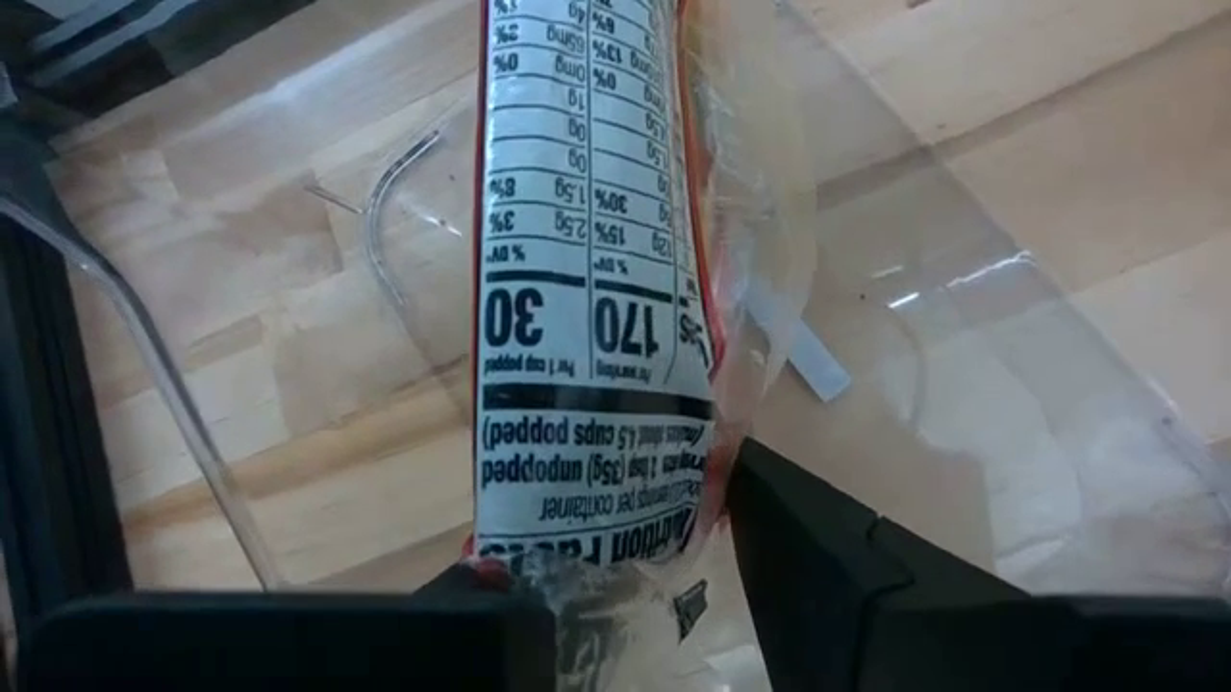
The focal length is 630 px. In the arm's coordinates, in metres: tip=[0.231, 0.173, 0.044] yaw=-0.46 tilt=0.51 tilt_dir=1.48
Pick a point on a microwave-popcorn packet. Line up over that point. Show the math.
Microwave-popcorn packet: pixel (585, 289)
Going straight down, the gripper lands at: (704, 449)
Offset right in the image ≈ -0.005 m
Offset up in the image ≈ 0.021 m
Image right, in the arm's axes = (cos(yaw), sin(yaw)) = (cos(-0.46), sin(-0.46)) = (0.896, -0.444)
Image up, in the arm's axes = (-sin(yaw), cos(yaw)) = (0.444, 0.896)
Move = offset right · image right + offset up · image up = -0.005 · (0.896, -0.444) + 0.021 · (0.444, 0.896) = (0.005, 0.021) m
New position = tip + move = (0.231, 0.173) + (0.005, 0.021) = (0.236, 0.194) m
Distance to move = √(0.005² + 0.021²) = 0.022 m
Lined up before the move (within 0.02 m)? 0.022 ≥ 0.02, so no
